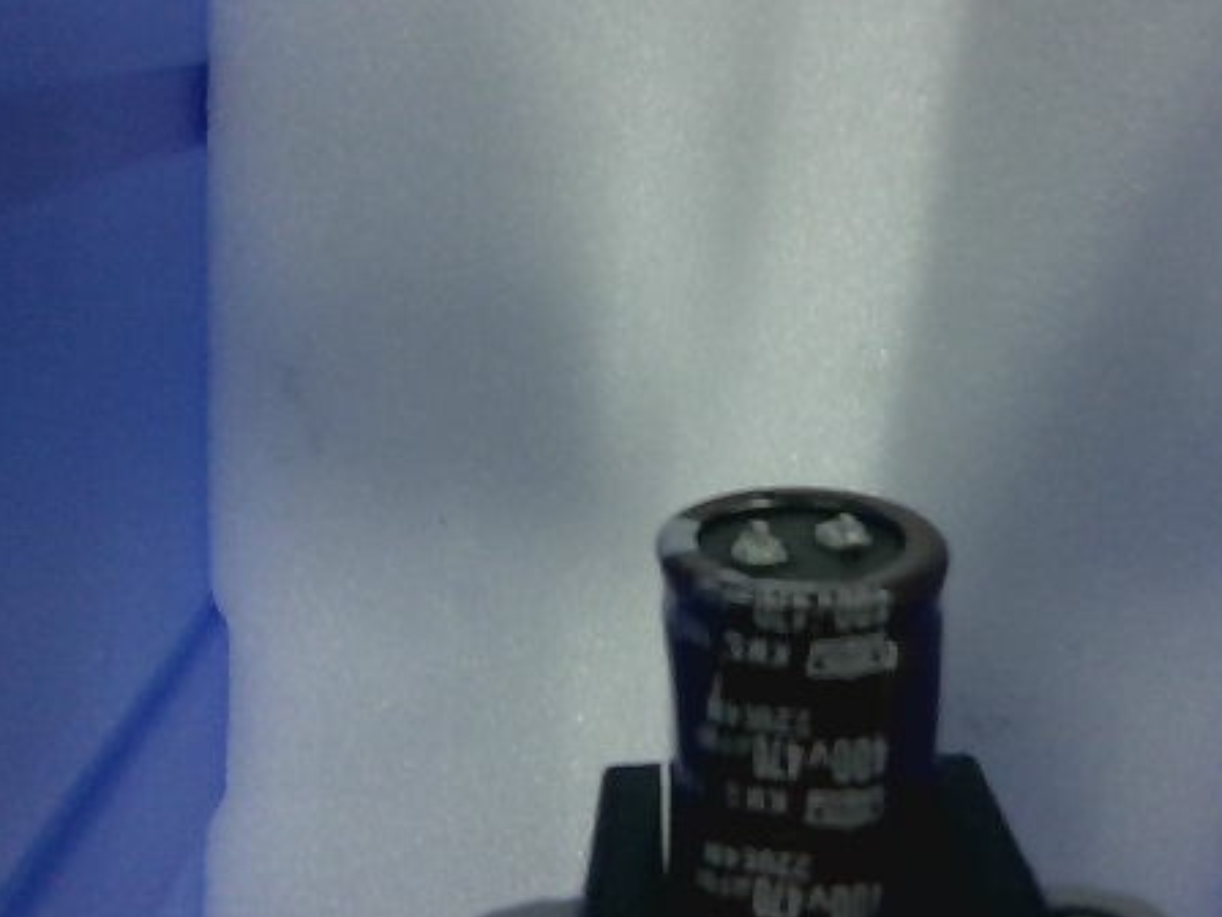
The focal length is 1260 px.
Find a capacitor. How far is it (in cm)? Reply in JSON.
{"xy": [800, 590], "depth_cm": 12.2}
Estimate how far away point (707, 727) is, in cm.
12.5
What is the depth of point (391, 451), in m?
0.209
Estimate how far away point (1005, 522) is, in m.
0.216
